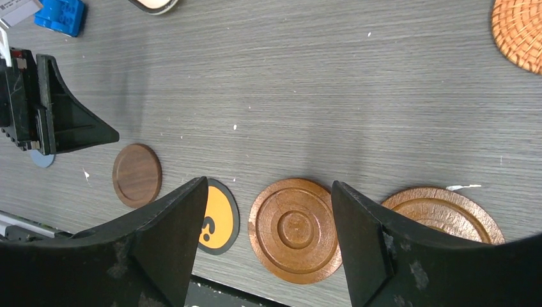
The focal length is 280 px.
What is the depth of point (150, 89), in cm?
38.1
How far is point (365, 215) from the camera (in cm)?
9.6
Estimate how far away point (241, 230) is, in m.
0.323
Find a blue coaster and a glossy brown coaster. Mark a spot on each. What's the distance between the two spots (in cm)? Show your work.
Blue coaster: at (44, 162), depth ≈ 47.4 cm
Glossy brown coaster: at (292, 233), depth ≈ 29.3 cm
Offset in the image plane ≈ 42.2 cm
Depth offset = 47.4 − 29.3 = 18.1 cm
Straight-line distance = √(offset in the image plane² + depth offset²) = √(42.2² + 18.1²) = 45.9 cm
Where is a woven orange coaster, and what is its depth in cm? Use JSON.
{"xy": [516, 17], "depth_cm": 22.1}
